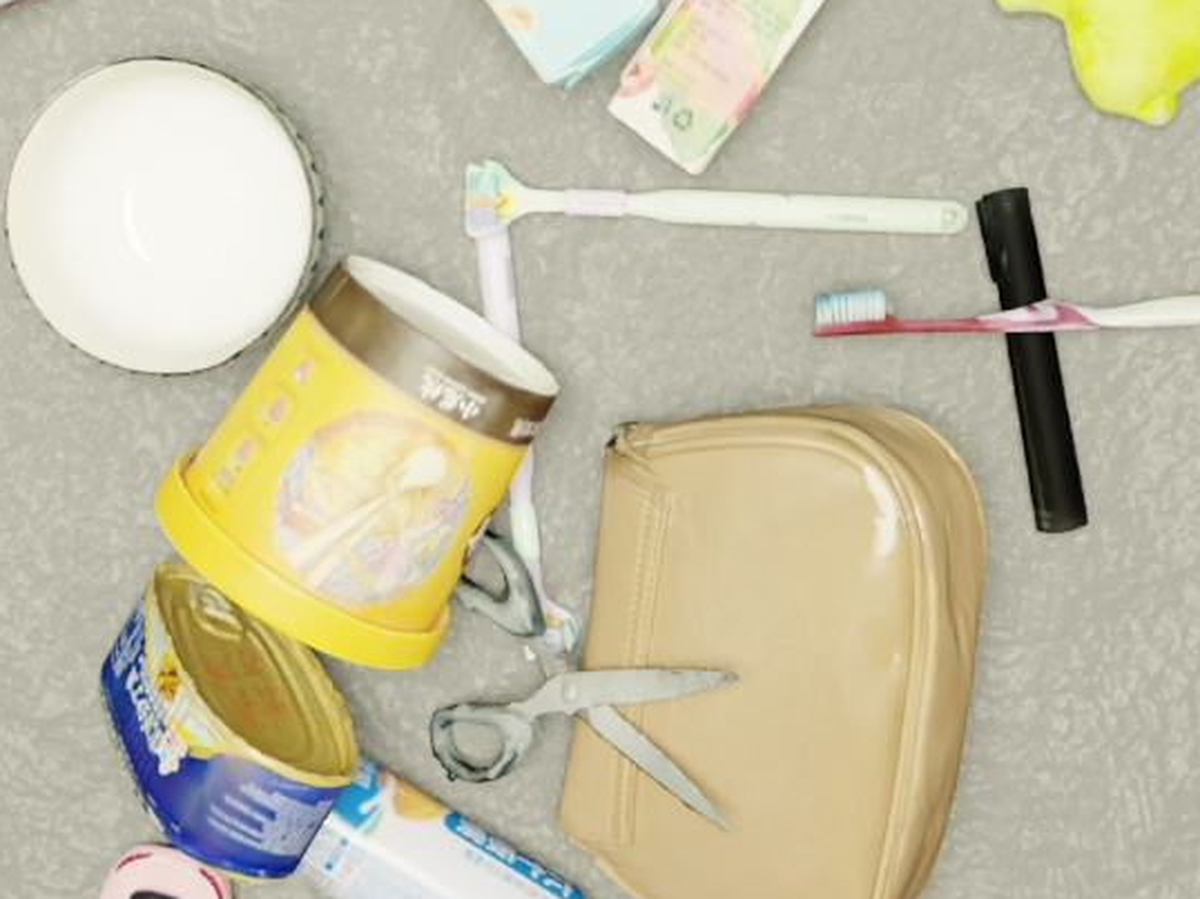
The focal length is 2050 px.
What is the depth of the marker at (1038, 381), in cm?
77.1
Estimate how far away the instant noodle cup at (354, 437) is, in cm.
74.7
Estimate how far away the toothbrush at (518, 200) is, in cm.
76.8
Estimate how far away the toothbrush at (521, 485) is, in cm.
79.3
